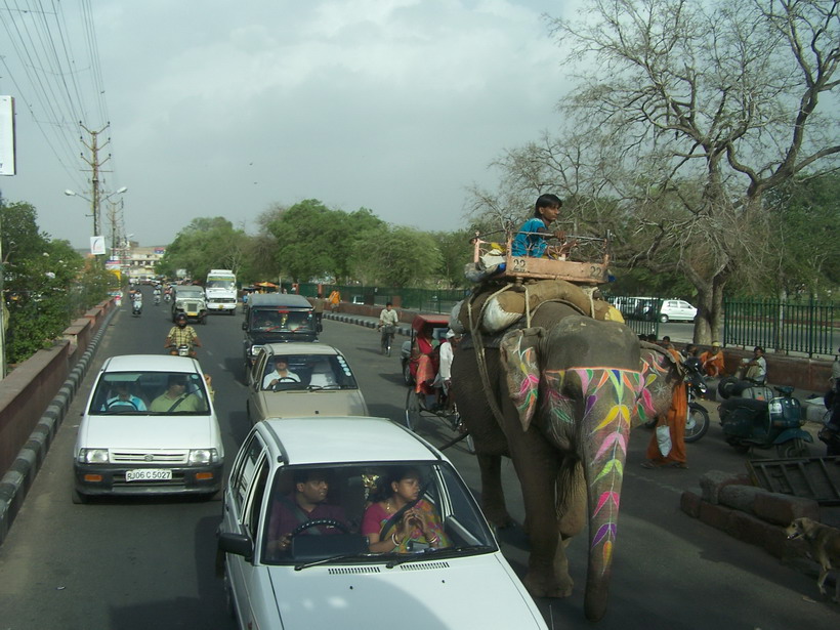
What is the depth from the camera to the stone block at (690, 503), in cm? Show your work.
Edges: (694, 491), (687, 515)
Actual span across the view: about 26.2 cm
Span in pixels = sqrt((694 - 687)^2 + (515 - 491)^2) = 25 px
Focal length: about 820 px
Distance from the camera = focal length * actual span / span in pixels = 820 * 26.2 / 25 = 859.4 cm
